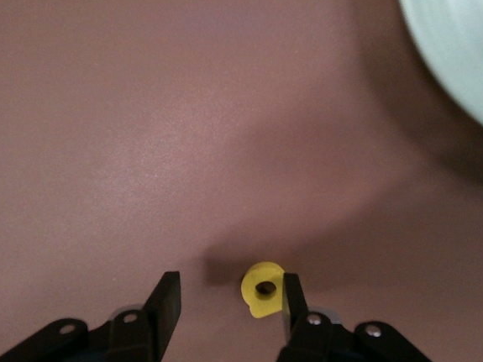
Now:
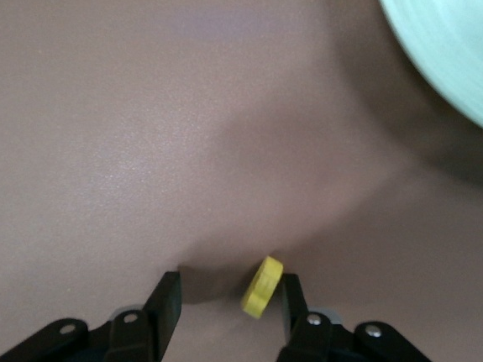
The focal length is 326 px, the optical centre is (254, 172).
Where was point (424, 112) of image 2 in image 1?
[439, 117]
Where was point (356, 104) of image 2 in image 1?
[376, 108]
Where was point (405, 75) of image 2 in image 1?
[423, 82]
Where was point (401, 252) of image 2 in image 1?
[411, 247]
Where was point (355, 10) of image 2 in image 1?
[380, 21]
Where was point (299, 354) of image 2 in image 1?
on the gripper
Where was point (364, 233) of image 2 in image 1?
[378, 227]
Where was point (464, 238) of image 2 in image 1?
[470, 237]
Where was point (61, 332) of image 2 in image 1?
on the gripper
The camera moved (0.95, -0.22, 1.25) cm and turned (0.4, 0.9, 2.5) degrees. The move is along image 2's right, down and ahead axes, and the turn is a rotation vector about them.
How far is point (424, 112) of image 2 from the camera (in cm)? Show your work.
Same point in image 1: (439, 117)
Lens distortion: small
Corrected for the turn = (439, 117) rotated by (-0.4, -0.9, -2.5) degrees = (430, 112)
Shift in x = 430 - 424 = 6 px, too small to triangulate
Depth ~ 14.2 cm
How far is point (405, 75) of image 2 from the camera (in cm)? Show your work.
Same point in image 1: (423, 82)
Lens distortion: small
Corrected for the turn = (423, 82) rotated by (-0.4, -0.9, -2.5) degrees = (412, 78)
Shift in x = 412 - 405 = 7 px, too small to triangulate
Depth ~ 14.0 cm
